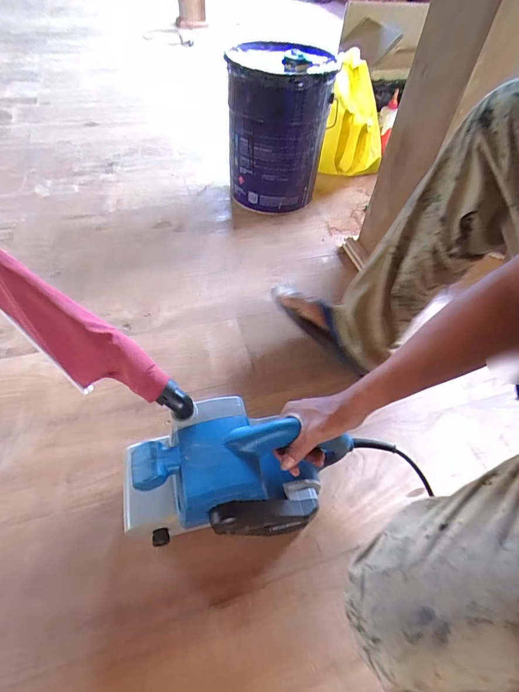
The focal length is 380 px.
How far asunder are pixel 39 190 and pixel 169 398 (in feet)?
3.29

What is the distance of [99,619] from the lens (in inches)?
19.46

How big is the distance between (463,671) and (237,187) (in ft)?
3.63

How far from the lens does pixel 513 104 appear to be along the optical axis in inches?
17.80

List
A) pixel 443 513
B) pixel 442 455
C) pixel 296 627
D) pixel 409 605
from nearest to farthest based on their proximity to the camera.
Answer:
pixel 409 605, pixel 443 513, pixel 296 627, pixel 442 455

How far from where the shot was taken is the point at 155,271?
94.3 centimetres

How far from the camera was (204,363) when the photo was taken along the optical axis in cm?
77.7

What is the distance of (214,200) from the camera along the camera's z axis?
1.17 m

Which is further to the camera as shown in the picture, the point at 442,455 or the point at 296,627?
the point at 442,455

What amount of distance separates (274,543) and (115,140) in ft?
4.61

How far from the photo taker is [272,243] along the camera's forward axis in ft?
3.45

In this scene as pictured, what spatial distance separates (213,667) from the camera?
1.552 ft

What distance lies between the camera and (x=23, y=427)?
2.157ft

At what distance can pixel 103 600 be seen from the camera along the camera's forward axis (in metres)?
0.51

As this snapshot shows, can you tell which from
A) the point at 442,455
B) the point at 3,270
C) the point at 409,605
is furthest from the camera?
the point at 442,455

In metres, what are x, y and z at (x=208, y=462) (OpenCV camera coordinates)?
(-0.065, 0.149, 0.481)

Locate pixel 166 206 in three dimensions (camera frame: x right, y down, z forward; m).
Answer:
(-0.278, -0.416, 1.122)

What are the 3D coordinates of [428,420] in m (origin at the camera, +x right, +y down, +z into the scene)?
(0.322, 0.142, 0.717)

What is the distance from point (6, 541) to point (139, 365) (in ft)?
1.14

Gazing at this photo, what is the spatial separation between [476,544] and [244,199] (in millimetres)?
1032

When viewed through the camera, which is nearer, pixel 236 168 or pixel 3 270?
pixel 3 270

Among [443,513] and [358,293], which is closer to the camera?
[443,513]

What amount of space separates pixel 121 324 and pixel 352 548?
62.1 centimetres
